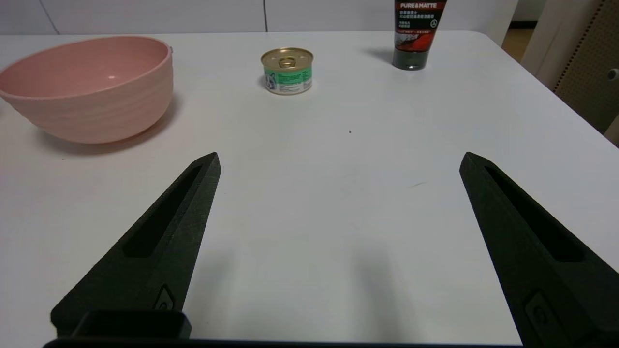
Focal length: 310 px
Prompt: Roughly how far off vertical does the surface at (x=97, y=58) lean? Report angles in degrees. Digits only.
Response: 18

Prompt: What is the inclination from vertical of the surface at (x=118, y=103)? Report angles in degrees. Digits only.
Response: 17

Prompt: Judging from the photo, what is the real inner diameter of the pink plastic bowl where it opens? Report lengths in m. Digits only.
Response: 0.14

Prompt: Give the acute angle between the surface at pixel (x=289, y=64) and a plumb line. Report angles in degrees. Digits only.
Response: 82

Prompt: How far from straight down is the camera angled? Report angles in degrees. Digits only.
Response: 49

